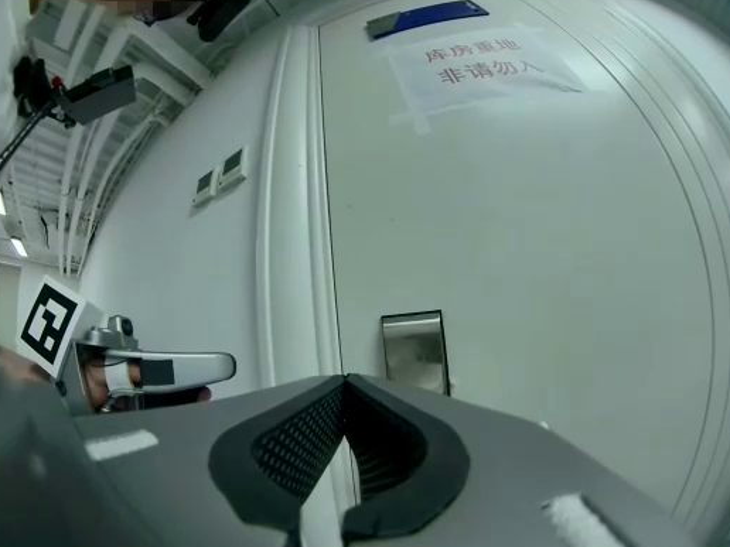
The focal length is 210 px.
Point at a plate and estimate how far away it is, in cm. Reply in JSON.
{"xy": [415, 349], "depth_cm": 21.5}
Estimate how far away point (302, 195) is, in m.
0.310
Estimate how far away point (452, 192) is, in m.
0.229
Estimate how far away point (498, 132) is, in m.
0.209
